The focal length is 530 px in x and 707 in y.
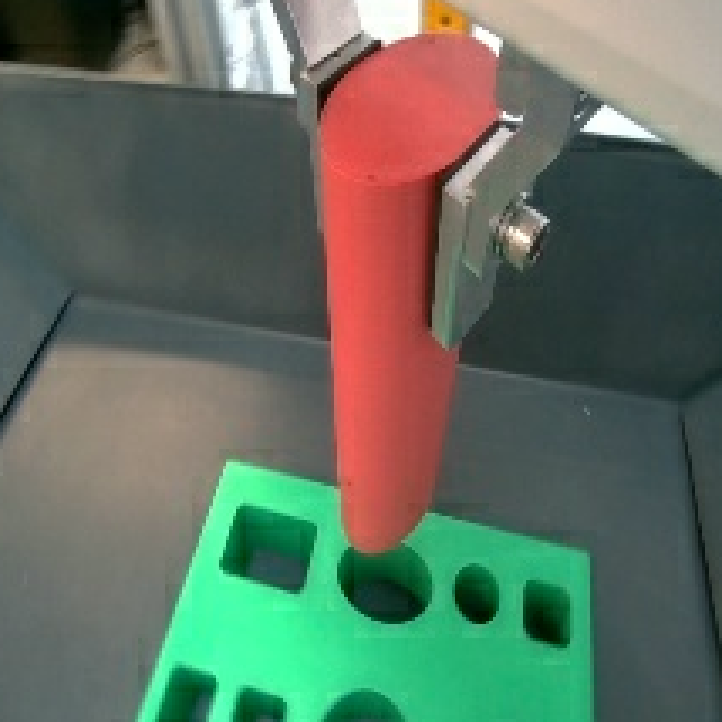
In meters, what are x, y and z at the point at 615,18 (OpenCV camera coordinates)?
(0.033, -0.034, 0.068)

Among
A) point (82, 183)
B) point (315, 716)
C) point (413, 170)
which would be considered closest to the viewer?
point (413, 170)

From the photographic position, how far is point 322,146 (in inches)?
4.38

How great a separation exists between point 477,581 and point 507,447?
0.108 meters

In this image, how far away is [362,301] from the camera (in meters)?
0.129

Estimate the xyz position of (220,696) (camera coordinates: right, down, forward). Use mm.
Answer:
(-73, 133, 275)

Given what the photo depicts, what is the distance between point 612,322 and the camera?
392mm

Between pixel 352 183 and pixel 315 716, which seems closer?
pixel 352 183

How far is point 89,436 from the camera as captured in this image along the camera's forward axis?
1.361 ft

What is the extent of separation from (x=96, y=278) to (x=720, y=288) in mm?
498

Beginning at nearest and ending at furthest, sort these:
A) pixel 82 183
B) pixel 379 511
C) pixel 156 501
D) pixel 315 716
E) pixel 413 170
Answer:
pixel 413 170 → pixel 379 511 → pixel 315 716 → pixel 156 501 → pixel 82 183

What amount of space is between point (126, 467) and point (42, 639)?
0.100 meters

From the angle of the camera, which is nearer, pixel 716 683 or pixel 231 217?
pixel 716 683

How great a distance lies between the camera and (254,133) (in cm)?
36.6

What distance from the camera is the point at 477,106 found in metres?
0.117

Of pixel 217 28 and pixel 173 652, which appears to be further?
pixel 217 28

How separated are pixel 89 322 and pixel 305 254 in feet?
0.692

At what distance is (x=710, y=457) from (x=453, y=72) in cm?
35.1

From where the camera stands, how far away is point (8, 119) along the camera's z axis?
1.297 feet

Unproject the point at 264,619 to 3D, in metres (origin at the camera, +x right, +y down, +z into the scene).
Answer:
(-0.054, 0.109, 0.294)

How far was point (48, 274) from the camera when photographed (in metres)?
0.477

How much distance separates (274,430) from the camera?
0.413m

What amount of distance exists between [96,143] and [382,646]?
33.4 cm
